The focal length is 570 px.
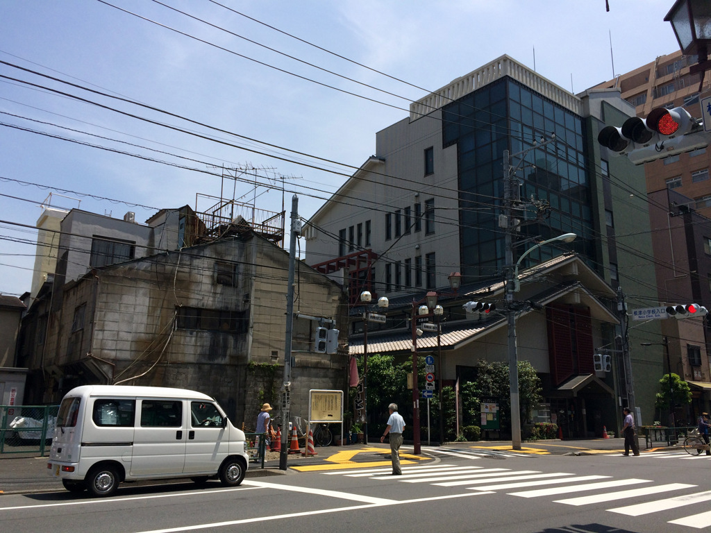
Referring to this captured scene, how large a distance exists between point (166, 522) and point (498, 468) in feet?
38.8

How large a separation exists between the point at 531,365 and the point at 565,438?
575 cm

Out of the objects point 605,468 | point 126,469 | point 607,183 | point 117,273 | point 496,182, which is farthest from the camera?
point 607,183

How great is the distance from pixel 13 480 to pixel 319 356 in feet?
47.0

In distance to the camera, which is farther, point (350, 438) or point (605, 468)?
point (350, 438)

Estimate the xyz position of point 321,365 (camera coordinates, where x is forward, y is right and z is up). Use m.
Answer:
(26.33, -1.55, -4.55)

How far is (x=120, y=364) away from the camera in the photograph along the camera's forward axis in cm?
2261

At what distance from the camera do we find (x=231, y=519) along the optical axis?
886cm

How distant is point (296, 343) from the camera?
26141 mm

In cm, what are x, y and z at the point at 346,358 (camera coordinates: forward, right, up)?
(2730, -41, -439)

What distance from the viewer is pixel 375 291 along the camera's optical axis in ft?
149

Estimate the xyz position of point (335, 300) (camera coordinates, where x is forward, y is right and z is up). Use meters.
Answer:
(27.61, -0.99, -1.66)

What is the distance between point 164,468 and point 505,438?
2392cm

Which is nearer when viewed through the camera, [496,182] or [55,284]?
[55,284]

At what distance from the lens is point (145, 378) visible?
22.9 m

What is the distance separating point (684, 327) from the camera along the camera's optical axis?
47.4m

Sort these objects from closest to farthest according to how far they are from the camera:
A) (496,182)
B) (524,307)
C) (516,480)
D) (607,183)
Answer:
(516,480), (524,307), (496,182), (607,183)

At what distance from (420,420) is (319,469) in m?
13.5

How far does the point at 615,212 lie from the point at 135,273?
1448 inches

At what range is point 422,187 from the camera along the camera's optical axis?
142 feet

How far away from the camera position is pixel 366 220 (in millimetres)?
47844

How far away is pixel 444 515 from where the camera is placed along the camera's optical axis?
9203 millimetres

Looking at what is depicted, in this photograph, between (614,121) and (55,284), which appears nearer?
(55,284)
